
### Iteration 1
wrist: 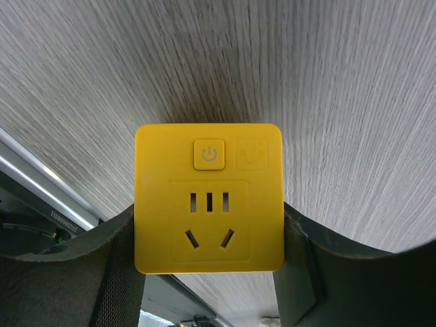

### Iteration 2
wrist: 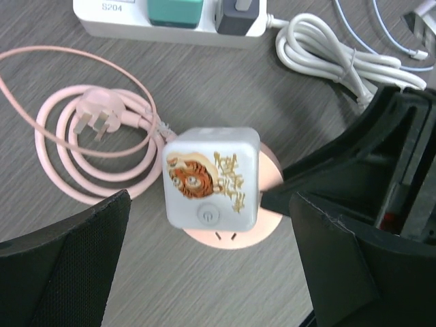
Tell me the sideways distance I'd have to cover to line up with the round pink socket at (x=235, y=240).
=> Right by 2 cm

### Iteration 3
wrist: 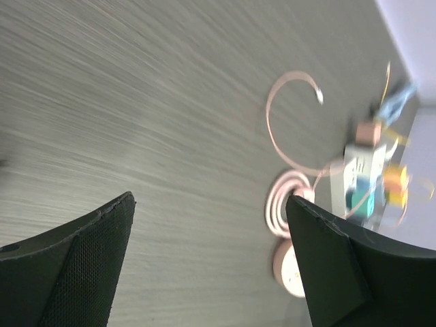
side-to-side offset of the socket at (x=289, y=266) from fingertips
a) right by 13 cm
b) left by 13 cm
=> a)
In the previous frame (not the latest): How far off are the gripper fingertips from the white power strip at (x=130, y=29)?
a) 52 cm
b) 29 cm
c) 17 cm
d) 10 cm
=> c)
